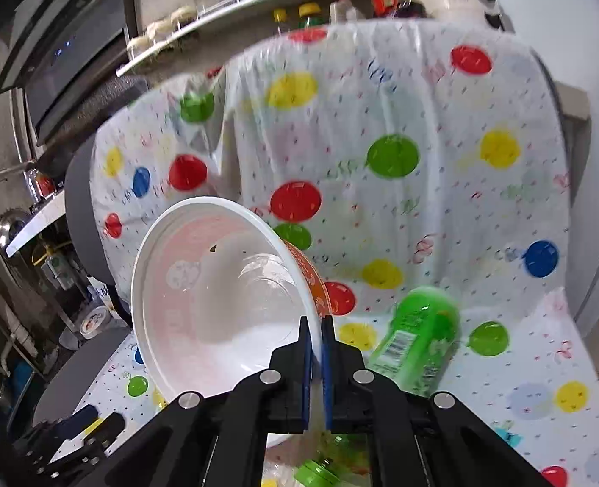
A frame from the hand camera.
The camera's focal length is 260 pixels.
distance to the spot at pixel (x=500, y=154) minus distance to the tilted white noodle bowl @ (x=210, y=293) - 2.8cm
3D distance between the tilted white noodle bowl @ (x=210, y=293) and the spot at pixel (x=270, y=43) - 26.7cm
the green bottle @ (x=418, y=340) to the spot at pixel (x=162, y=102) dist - 36.0cm
